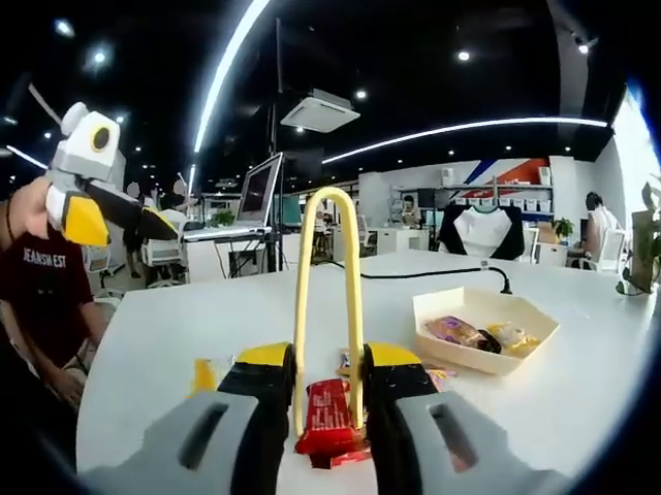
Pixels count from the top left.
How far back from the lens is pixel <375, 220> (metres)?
In camera coordinates, pixel <375, 220> has a depth of 5.592 m.
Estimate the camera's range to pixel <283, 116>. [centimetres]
The depth of pixel <283, 116> is 300.5 cm.
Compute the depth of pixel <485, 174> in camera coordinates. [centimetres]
The range from the camera to pixel <485, 174> is 384.0 cm.
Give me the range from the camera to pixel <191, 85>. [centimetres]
From where the picture was taken, pixel <191, 85> is about 186.5 cm away.
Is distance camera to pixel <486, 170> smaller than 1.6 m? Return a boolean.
false
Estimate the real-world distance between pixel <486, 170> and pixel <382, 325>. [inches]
From pixel <486, 170> to pixel <382, 325> it is 211.7 in.
